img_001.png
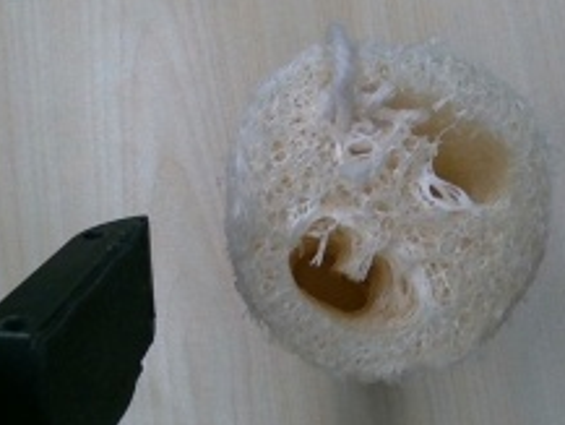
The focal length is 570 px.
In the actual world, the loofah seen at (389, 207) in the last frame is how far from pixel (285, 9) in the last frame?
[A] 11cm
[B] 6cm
[A]
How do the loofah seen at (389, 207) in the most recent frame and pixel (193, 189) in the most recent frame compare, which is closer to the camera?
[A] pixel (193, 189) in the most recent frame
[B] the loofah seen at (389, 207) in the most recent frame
[B]
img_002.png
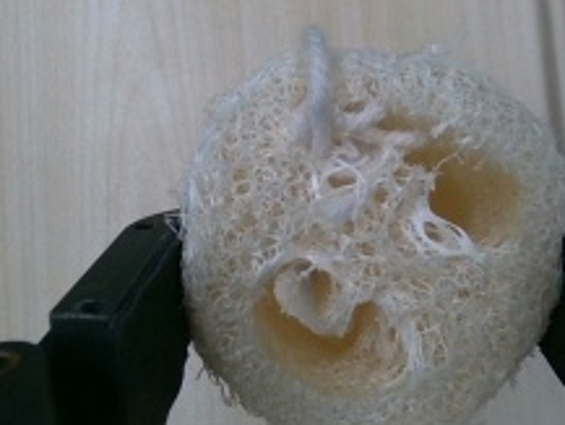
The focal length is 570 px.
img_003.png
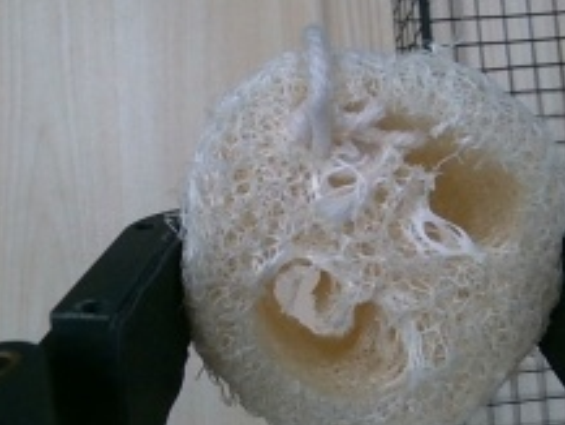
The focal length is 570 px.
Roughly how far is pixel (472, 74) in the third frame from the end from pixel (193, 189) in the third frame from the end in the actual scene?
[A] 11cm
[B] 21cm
[A]
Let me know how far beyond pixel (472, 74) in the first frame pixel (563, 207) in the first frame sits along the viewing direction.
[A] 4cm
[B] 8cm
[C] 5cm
[B]
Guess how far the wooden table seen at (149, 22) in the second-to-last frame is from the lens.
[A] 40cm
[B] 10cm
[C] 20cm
[C]
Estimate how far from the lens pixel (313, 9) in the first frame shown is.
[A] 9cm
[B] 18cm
[B]
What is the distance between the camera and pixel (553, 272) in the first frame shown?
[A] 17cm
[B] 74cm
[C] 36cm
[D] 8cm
[A]
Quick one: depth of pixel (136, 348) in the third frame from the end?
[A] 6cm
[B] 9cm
[B]
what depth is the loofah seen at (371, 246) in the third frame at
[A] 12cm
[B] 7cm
[B]
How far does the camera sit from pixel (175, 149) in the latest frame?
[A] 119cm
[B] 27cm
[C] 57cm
[B]
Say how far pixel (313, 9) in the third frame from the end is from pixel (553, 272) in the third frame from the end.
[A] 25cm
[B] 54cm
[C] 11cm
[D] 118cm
[C]
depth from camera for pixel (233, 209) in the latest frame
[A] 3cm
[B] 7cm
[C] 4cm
[B]
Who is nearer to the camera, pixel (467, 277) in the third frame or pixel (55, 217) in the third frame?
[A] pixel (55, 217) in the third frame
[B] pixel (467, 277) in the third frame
[B]
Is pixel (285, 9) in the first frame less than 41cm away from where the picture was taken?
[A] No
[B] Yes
[B]
